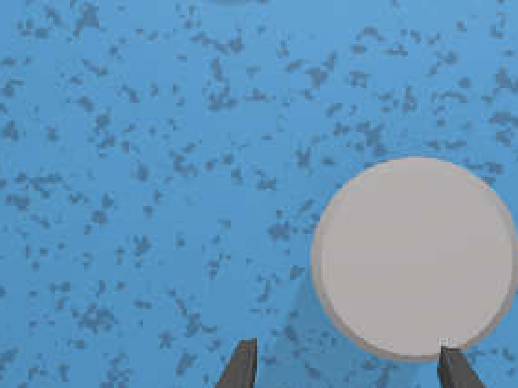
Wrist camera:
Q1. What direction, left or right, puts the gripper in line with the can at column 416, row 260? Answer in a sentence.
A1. Relative to the end effector, the can at column 416, row 260 falls on the right.

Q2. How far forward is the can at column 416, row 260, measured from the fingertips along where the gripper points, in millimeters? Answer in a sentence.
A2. In the pointing direction, the distance still to close between the jaws and the can at column 416, row 260 is 61 mm.

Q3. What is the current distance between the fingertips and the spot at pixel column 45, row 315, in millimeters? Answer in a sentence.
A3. Measured from the fingertips, the spot at pixel column 45, row 315 is 251 mm away.

